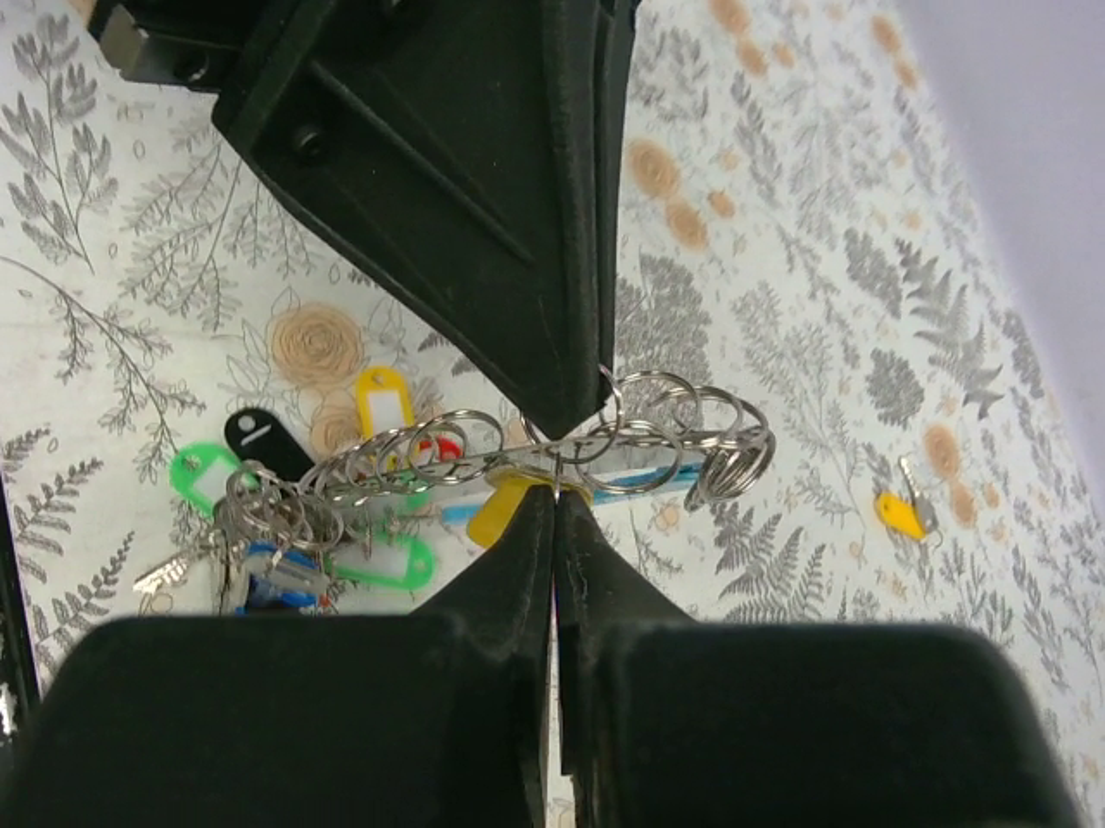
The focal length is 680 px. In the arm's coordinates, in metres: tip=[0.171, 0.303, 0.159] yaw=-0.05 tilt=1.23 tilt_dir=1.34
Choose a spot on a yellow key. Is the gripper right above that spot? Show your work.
Yellow key: at (895, 513)
Going straight down, the gripper lands at: (393, 569)
Error right in the picture ≈ 0.317 m
Error up in the picture ≈ 0.050 m
Picture right, in the arm's axes = (cos(yaw), sin(yaw)) = (cos(-0.05), sin(-0.05)) = (0.999, -0.050)
Picture up, in the arm's axes = (-sin(yaw), cos(yaw)) = (0.050, 0.999)
Move = error right × picture right + error up × picture up = 0.317 × (0.999, -0.050) + 0.050 × (0.050, 0.999) = (0.319, 0.034) m
Target = tip + move = (0.171, 0.303) + (0.319, 0.034) = (0.490, 0.337) m
Distance to move = √(0.319² + 0.034²) = 0.321 m
Lined up (within 0.02 m)? 0.321 ≥ 0.02, so no
